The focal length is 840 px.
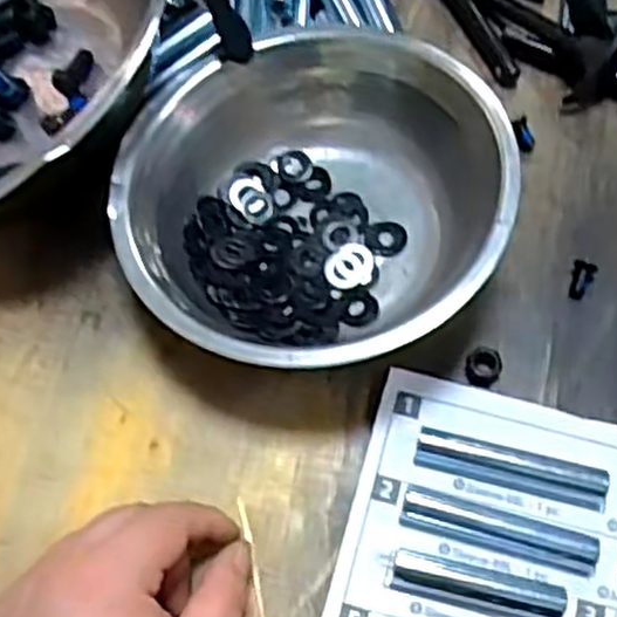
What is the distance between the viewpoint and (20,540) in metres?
0.383

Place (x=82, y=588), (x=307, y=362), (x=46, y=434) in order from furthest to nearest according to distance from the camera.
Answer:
(x=46, y=434) > (x=307, y=362) > (x=82, y=588)

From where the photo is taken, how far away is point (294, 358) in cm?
35.8

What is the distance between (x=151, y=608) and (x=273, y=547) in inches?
2.99

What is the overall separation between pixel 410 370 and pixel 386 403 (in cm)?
2.2

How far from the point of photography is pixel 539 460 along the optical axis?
38.4 centimetres

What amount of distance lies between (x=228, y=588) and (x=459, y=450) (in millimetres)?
121

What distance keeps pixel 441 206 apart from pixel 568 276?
77 millimetres

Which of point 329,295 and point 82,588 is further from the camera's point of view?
point 329,295

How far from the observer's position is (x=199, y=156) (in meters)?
0.441

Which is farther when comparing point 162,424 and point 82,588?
point 162,424

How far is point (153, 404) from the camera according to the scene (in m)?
0.411

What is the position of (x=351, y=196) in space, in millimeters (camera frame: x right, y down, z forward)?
(23, -60, 454)

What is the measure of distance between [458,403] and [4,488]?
21.6 cm

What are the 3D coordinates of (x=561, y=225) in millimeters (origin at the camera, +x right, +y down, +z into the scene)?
(136, -45, 452)

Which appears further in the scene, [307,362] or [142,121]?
[142,121]

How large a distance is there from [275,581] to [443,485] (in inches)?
3.44

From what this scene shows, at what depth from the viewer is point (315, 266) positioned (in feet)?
1.435

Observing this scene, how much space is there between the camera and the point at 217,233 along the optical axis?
17.57 inches

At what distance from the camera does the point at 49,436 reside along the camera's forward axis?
405 millimetres

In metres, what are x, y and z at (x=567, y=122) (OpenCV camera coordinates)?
(0.150, -0.108, 0.487)

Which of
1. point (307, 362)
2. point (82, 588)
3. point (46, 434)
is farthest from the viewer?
point (46, 434)

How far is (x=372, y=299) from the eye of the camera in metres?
0.423
